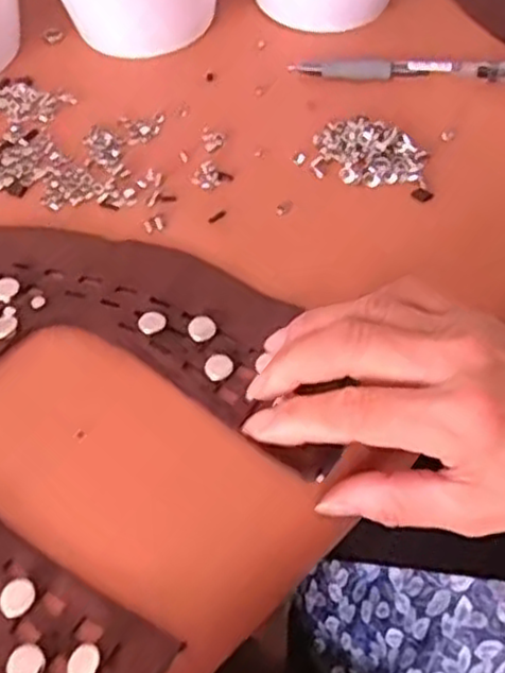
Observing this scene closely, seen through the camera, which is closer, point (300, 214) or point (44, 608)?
point (44, 608)

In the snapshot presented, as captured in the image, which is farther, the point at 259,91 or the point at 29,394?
the point at 259,91

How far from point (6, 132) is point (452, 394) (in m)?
0.297

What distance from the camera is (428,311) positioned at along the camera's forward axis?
1.003 ft

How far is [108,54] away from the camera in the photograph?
18.64 inches

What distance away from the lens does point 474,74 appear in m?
0.432

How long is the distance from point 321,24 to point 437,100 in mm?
99

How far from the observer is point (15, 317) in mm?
354

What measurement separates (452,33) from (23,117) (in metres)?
0.268

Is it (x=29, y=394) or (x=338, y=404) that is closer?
(x=338, y=404)

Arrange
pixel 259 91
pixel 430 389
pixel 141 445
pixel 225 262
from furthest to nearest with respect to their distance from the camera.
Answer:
pixel 259 91, pixel 225 262, pixel 141 445, pixel 430 389

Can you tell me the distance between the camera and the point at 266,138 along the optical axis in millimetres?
425

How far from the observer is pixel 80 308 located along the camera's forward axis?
0.359 metres

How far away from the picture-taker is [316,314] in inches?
12.09

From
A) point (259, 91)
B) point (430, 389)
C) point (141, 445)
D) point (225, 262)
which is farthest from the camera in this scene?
point (259, 91)

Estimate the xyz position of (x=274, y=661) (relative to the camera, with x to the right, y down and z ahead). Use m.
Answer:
(0.020, 0.294, 0.742)

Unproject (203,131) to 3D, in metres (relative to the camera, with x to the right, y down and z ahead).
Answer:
(-0.028, -0.115, 0.430)

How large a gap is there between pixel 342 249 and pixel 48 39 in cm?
25.3

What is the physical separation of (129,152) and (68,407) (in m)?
0.160

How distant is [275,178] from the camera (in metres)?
0.407

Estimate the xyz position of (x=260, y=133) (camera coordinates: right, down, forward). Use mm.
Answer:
(4, -113, 428)

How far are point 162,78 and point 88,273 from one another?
0.495 ft

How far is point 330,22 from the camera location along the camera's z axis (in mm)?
472
